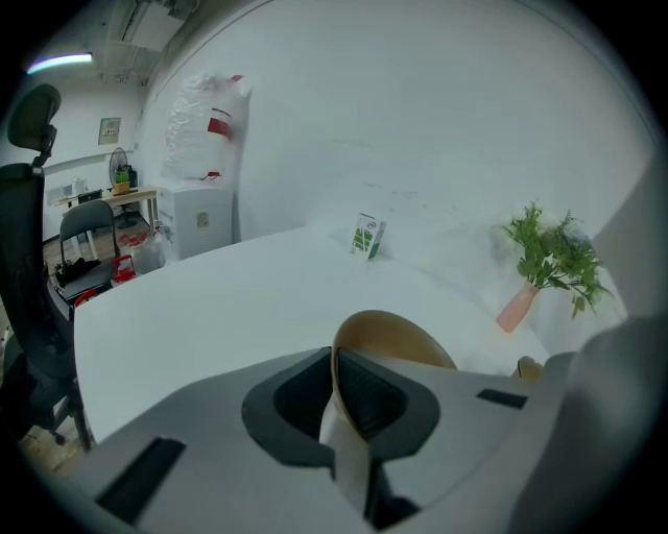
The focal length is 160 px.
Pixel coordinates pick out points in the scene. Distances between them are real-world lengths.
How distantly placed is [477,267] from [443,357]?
42.5 cm

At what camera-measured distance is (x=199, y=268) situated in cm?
21.3

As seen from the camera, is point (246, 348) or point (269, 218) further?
point (269, 218)

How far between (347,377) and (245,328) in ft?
0.403

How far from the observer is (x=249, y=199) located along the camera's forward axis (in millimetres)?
625

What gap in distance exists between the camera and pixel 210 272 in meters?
0.213

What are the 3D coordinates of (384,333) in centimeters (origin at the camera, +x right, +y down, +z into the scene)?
(4.8, 6.0, 13.6)

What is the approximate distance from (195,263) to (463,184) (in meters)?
0.640

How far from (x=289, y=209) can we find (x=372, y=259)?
365 mm

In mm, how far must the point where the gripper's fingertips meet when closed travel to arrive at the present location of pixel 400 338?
63

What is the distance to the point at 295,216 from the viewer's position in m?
0.565

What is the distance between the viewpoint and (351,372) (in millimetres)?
85

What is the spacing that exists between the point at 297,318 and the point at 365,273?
19.6cm

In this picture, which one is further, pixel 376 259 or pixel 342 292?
pixel 376 259

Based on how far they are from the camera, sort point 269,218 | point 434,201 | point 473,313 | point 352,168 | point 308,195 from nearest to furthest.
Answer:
point 473,313 < point 434,201 < point 352,168 < point 308,195 < point 269,218

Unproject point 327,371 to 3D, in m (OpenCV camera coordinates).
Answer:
(-0.004, 0.070, 0.094)

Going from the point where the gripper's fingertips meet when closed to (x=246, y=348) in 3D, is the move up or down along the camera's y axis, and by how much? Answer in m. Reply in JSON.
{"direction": "down", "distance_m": 0.026}

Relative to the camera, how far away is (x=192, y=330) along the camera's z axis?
12.6 cm

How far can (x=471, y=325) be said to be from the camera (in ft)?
0.817

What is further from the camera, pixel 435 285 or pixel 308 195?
pixel 308 195

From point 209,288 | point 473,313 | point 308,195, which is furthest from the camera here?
point 308,195

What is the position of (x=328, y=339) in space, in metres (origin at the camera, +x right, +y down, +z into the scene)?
(-0.006, 0.081, 0.170)

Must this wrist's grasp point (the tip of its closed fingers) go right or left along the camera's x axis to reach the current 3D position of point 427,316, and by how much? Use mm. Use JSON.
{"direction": "right", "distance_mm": 160}

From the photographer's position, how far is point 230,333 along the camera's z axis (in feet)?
0.464

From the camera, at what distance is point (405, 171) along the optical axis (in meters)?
0.378

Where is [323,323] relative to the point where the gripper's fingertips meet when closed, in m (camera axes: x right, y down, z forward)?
(-0.021, 0.016, 0.079)

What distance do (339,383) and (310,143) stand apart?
61.8 cm
